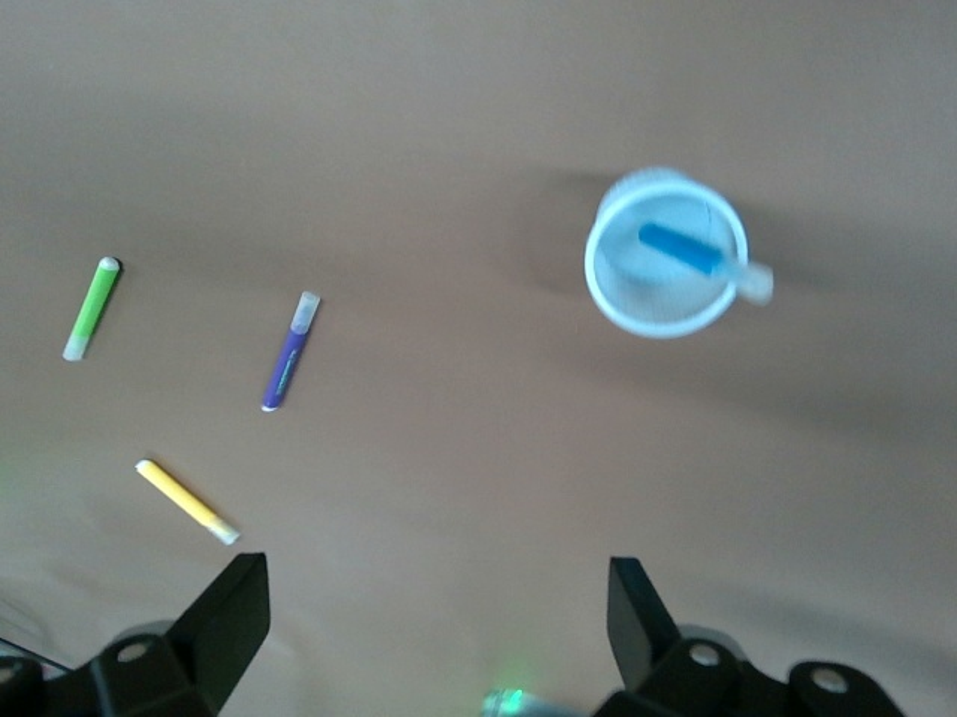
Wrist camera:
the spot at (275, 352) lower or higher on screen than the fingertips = Higher.
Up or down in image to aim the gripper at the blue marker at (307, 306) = Up.
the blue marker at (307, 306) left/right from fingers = 13.7 cm left.
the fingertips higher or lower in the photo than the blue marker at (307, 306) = Lower.
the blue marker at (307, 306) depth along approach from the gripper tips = 34.7 cm.
